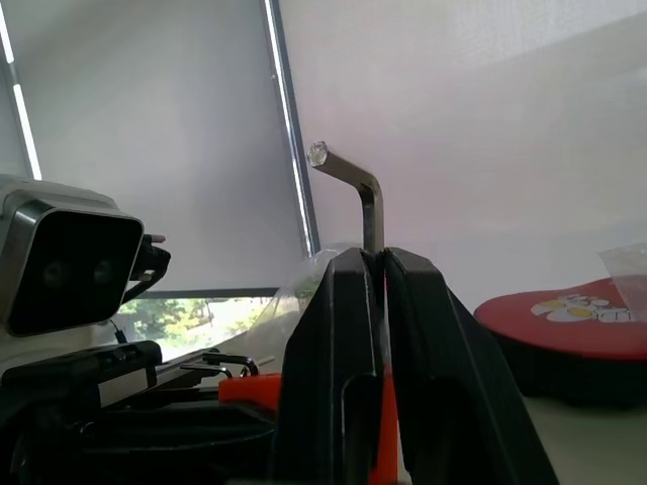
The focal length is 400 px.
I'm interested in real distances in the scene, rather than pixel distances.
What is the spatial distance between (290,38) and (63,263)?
900 mm

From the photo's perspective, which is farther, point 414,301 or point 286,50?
point 286,50

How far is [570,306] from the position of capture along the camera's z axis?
1.424ft

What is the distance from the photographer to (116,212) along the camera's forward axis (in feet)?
0.48

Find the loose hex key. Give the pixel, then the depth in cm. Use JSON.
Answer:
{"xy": [365, 192], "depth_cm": 10.1}

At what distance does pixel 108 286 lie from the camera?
141 millimetres

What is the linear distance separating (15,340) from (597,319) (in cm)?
46.7

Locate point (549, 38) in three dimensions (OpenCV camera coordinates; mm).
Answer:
(346, -309, 598)

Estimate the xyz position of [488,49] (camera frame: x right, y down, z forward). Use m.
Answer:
(0.279, -0.321, 0.656)

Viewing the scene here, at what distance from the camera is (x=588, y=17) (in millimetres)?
563

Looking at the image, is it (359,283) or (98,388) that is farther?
(98,388)

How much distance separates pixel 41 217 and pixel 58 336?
0.05 meters

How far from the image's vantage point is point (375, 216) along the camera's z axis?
0.10 m

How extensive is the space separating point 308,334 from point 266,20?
38.10 inches

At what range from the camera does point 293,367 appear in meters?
0.06

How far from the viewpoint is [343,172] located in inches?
3.74

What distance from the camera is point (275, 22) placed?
86.7 cm

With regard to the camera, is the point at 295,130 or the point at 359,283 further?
the point at 295,130
